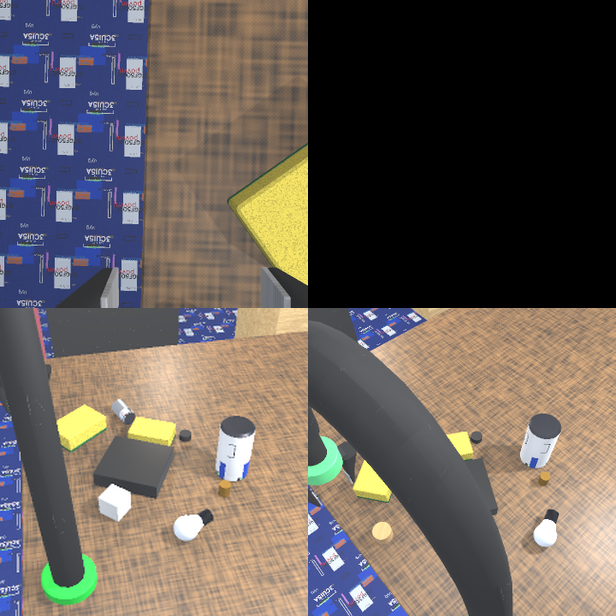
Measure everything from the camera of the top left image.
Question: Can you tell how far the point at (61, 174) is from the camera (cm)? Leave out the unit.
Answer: 106.1

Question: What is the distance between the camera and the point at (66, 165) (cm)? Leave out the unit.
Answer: 106.0

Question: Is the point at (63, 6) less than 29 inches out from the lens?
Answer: no

